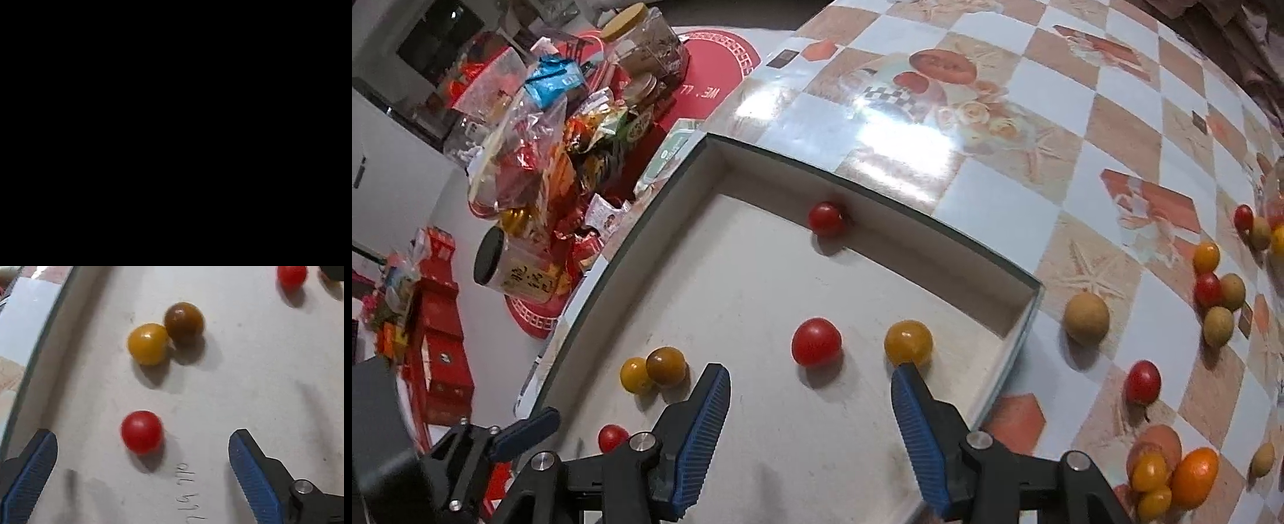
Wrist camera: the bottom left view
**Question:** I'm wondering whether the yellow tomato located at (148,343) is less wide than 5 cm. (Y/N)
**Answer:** Y

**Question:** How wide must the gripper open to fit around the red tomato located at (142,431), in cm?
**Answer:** 2.0 cm

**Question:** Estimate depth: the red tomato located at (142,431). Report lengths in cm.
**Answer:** 12.2 cm

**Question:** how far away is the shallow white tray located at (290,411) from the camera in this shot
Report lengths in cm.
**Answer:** 13.6 cm

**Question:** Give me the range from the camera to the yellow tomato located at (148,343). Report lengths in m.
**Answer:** 0.134 m

